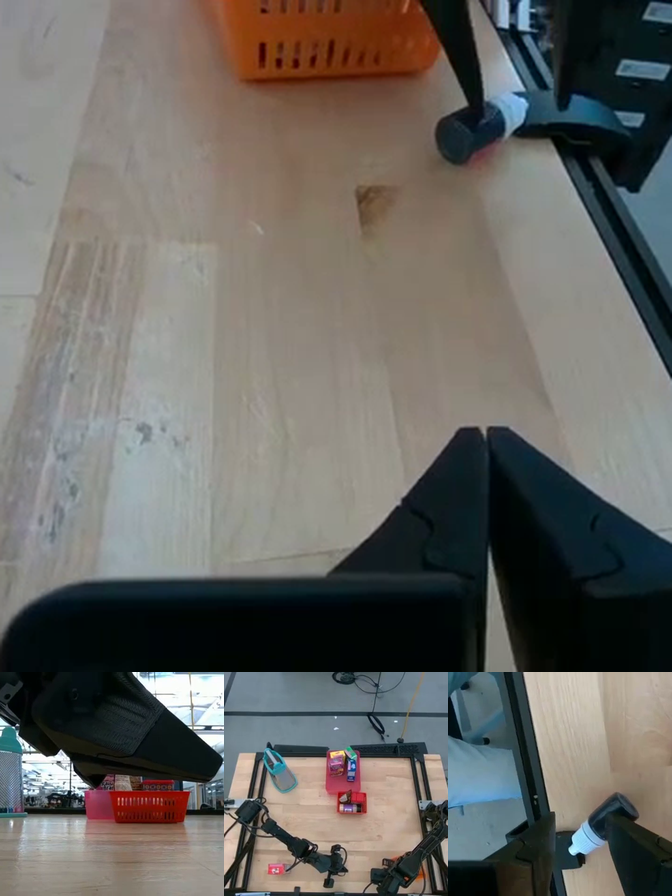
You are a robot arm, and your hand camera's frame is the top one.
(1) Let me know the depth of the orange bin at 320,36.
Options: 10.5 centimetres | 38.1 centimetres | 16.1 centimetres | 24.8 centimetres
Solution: 24.8 centimetres
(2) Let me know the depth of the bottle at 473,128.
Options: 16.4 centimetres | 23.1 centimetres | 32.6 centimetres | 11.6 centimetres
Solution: 23.1 centimetres
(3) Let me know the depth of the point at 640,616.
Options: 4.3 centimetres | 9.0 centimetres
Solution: 4.3 centimetres
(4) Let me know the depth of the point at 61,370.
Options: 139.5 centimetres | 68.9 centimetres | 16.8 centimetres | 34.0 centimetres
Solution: 16.8 centimetres
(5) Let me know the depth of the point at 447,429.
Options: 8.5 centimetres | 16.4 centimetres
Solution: 16.4 centimetres
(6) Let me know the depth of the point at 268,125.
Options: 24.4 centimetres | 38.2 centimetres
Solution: 24.4 centimetres
